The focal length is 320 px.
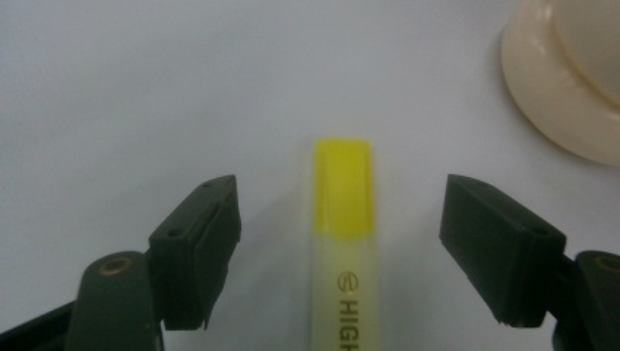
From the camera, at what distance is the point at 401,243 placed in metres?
0.14

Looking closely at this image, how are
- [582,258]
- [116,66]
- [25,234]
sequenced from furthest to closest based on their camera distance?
[116,66] > [25,234] > [582,258]

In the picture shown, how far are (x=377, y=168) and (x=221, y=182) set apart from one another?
0.251 ft

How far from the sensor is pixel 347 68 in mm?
159

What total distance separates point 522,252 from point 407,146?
86mm

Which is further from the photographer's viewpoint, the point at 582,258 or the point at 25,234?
the point at 25,234

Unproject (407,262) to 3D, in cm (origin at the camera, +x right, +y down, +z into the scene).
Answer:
(4.1, 3.6, 13.3)

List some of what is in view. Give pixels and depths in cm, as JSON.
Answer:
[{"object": "yellow highlighter", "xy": [344, 242], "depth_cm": 12.1}]

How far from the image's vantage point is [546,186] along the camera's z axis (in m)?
0.15

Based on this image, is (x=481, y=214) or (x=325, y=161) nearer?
(x=481, y=214)

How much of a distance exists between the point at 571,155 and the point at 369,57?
0.11 meters

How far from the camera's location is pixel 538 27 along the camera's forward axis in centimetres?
13.6

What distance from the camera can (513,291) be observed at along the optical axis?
0.232 feet

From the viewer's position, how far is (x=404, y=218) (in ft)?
0.46

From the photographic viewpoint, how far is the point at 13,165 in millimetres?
133

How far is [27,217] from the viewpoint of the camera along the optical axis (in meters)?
0.13

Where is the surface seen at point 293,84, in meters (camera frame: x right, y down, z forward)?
(-0.008, -0.044, 0.154)

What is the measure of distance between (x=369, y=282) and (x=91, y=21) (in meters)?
0.18
